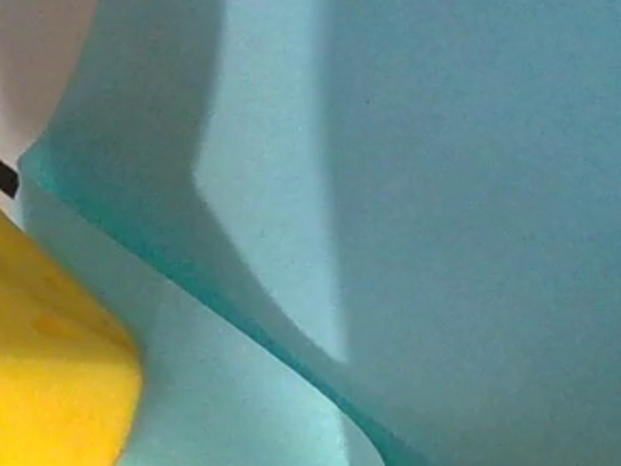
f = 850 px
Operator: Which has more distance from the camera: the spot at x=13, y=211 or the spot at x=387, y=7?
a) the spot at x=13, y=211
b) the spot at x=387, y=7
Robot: a) the spot at x=13, y=211
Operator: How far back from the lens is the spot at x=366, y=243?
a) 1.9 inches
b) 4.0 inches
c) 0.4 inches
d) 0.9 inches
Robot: b) 4.0 inches
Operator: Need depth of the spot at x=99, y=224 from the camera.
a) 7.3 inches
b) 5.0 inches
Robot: b) 5.0 inches
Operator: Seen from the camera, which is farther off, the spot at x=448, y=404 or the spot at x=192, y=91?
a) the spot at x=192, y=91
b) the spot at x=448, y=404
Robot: a) the spot at x=192, y=91
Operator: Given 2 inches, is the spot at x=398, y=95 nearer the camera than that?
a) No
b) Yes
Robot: a) No
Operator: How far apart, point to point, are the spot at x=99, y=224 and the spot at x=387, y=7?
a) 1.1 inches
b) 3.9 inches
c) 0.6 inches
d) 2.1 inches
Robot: d) 2.1 inches
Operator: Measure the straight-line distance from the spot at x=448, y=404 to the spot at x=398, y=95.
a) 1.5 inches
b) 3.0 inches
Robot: a) 1.5 inches
